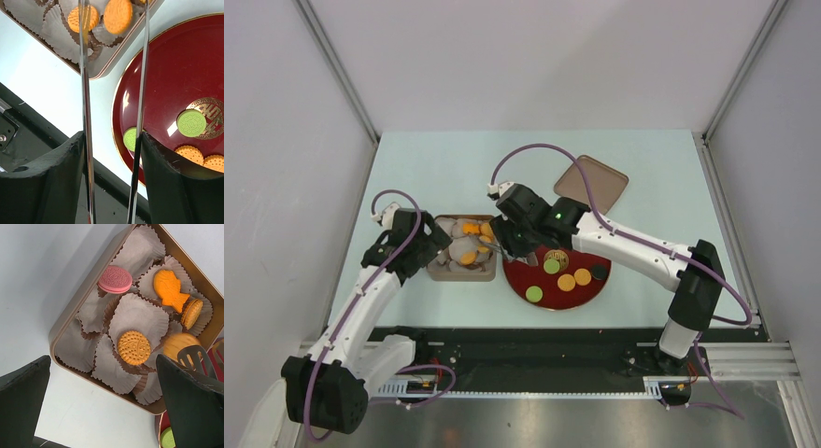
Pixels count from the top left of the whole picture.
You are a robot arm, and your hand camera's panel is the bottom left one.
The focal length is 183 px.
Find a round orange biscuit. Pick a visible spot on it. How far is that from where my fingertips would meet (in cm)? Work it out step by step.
Where the fingertips would meet: pixel (102, 359), depth ≈ 14.9 cm
Round orange biscuit: pixel (134, 347), depth ≈ 25.0 cm
Forward = object depth − fingertip depth = 25.0 − 14.9 = 10.1 cm
Right of the fingertips ≈ 4.2 cm
Down from the fingertips ≈ -0.4 cm
Total distance = √(forward² + right² + down²) = √(10.1² + 4.2² + (-0.4)²) = 10.9 cm
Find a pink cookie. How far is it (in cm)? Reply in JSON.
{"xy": [114, 279], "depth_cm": 21.7}
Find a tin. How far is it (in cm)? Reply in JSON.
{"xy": [211, 289], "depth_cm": 23.6}
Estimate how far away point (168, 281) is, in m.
0.25
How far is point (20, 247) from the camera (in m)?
0.20
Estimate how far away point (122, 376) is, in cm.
26.2
